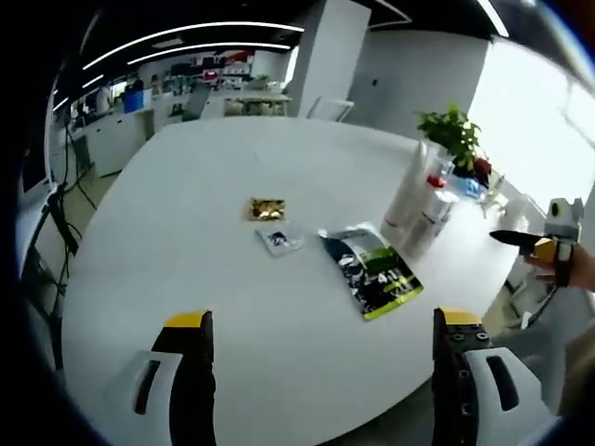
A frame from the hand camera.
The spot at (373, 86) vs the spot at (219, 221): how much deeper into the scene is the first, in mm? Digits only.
2157
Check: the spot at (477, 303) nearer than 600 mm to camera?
Yes
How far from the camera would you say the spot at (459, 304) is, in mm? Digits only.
252
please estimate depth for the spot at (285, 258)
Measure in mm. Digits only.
267
